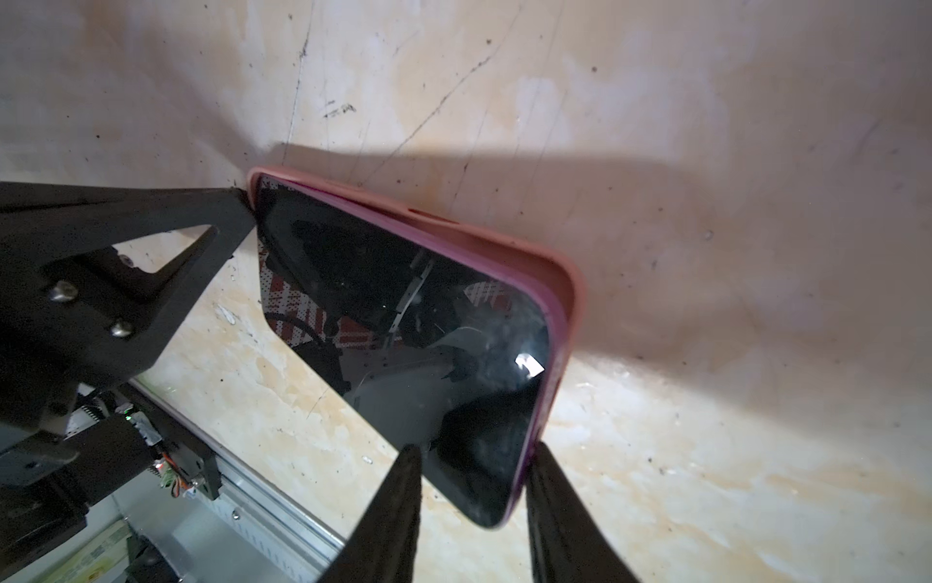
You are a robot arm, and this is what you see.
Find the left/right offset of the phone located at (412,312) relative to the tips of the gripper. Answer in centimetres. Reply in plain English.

To line the gripper up with the phone located at (412,312), it needs to move 1.7 cm to the left.

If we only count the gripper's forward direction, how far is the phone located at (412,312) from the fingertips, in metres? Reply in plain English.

The forward offset of the phone located at (412,312) from the gripper's fingertips along the gripper's axis is 0.023 m.

